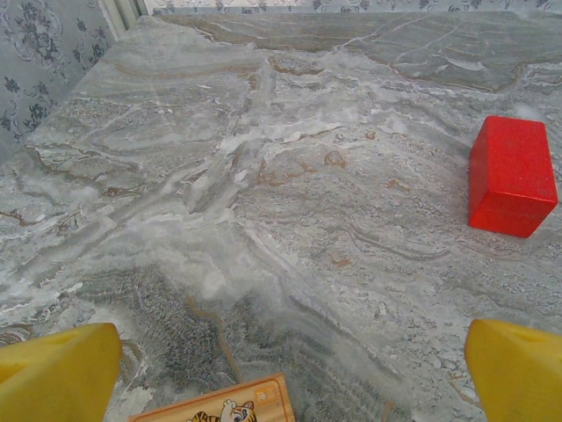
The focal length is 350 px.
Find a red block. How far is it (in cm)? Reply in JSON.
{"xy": [512, 176], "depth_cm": 16.3}
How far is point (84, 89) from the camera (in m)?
0.30
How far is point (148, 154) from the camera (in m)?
0.24
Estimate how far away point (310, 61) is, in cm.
30.2
